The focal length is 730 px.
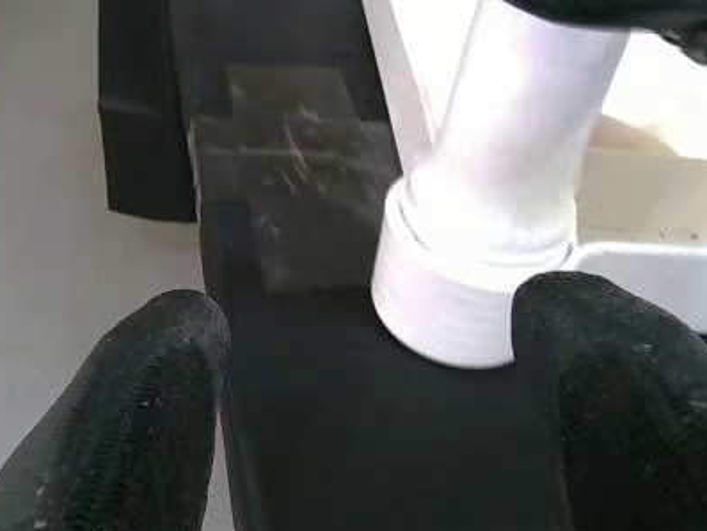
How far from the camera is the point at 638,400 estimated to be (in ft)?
0.239

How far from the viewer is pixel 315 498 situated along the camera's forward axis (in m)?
0.198

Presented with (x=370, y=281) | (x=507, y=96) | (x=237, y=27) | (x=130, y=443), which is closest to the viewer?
(x=130, y=443)

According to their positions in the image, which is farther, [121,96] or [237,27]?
[121,96]

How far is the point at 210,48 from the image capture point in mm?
362

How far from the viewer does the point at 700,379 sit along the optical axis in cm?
7.1

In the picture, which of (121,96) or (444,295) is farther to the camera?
(121,96)

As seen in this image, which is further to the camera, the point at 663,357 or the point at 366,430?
the point at 366,430

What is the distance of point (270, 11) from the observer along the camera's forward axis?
0.403 metres

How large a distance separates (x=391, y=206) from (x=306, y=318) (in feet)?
0.153

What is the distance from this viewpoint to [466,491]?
0.679 feet

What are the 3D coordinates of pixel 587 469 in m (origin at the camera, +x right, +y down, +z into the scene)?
(0.025, 0.022, 0.080)

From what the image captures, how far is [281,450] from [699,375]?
0.496 feet

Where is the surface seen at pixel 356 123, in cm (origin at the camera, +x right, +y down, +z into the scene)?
(0.2, -6.6, 33.1)

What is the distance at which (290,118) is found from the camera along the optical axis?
0.326 m

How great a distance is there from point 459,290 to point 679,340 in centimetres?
14.1

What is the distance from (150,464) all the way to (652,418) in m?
0.048

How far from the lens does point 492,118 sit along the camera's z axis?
19.6 centimetres

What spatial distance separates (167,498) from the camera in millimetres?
71

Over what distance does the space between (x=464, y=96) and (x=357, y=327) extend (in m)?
0.084

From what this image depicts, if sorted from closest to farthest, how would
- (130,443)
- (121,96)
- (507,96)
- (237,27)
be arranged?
(130,443), (507,96), (237,27), (121,96)

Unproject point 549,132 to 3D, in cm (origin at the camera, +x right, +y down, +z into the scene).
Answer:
(5.3, -3.6, 19.4)

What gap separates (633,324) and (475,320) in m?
0.144
